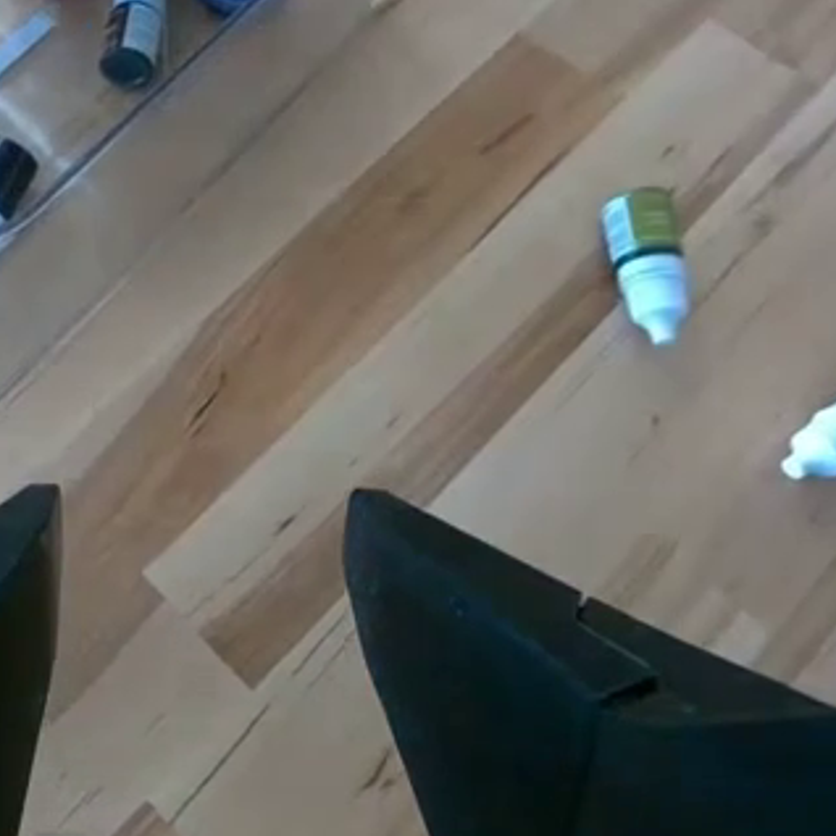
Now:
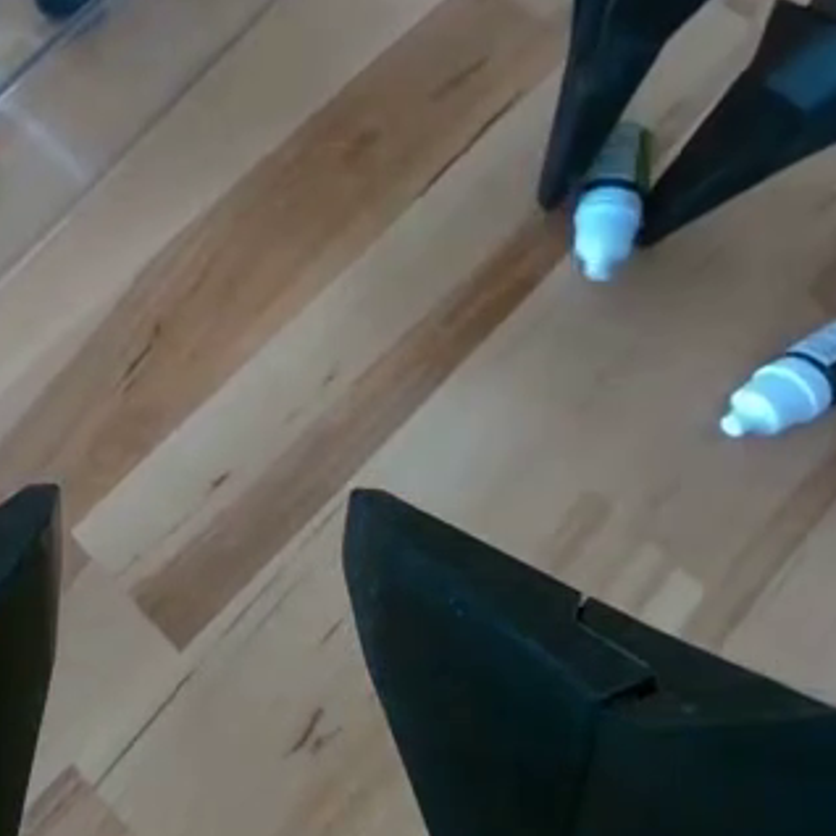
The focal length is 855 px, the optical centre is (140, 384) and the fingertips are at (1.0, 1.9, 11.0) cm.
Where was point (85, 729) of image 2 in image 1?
[161, 766]
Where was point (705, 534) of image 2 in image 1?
[769, 576]
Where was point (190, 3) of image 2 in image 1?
[248, 69]
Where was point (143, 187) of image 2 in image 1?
[203, 243]
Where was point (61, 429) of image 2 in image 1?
[132, 475]
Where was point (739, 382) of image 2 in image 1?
[797, 426]
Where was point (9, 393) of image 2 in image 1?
[81, 440]
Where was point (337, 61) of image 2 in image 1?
[388, 119]
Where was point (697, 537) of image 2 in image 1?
[762, 579]
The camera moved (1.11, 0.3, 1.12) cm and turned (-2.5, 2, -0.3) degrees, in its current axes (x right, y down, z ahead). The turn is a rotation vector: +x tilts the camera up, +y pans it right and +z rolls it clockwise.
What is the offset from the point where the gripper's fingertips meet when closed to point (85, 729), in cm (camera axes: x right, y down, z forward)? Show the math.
In image 1: (161, 766)
Lens distortion: small
Without the rotation = (161, 766) rotated by (2.5, -2, 0.3) degrees = (129, 722)
Disparity in x = 129 - 85 = 44 px
Pixels from centre = 129 - 140 = -11 px
Depth = (focal length * move right - pixels from centre * move ahead) / disparity = (855 * 1.11 - (-11) * 1.12) / 44 = (949.05 - (-12.32)) / 44 = 961.37 / 44 = 21.8 cm
Right of the camera = (x - centre x) * depth / focal length = (85 - 140) * 21.8 / 855 = -1.4 cm
Down from the camera = (y - centre y) * depth / focal length = (729 - 384) * 21.8 / 855 = 8.8 cm
Offset = (right, down, depth) - fingertips = (-1.4, 8.8, 21.8) - (1.0, 1.9, 11.0) = (-2.4, 6.9, 10.8) cm
Between the fingers? no
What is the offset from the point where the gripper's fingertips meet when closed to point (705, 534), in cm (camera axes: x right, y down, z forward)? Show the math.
In image 1: (769, 576)
Lens distortion: small
Without the rotation = (769, 576) rotated by (2.5, -2, 0.3) degrees = (718, 536)
Disparity in x = 718 - 705 = 13 px
Pixels from centre = 718 - 140 = 578 px
Depth = (focal length * move right - pixels from centre * move ahead) / disparity = (855 * 1.11 - 578 * 1.12) / 13 = (949.05 - 647.36) / 13 = 301.69 / 13 = 23.2 cm
Right of the camera ≈ 15.6 cm
Down from the camera ≈ 4.2 cm
Offset = (right, down, depth) - fingertips = (15.6, 4.2, 23.2) - (1.0, 1.9, 11.0) = (14.6, 2.3, 12.2) cm
Between the fingers? no
